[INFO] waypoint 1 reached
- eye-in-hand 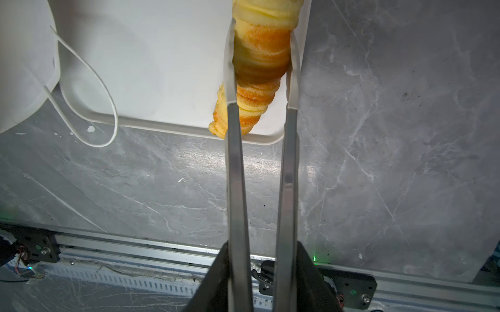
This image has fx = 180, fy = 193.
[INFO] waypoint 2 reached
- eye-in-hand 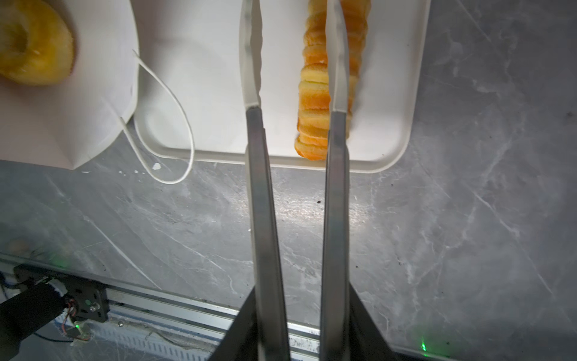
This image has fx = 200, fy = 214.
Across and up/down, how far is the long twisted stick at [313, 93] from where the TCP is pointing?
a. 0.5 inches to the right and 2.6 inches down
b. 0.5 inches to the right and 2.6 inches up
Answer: b. 0.5 inches to the right and 2.6 inches up
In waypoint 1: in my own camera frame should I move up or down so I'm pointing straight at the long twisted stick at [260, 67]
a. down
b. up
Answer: b. up
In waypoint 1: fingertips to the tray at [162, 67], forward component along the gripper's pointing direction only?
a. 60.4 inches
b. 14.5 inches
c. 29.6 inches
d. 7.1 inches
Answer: d. 7.1 inches
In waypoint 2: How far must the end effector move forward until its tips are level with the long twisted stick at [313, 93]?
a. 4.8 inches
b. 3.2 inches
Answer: a. 4.8 inches
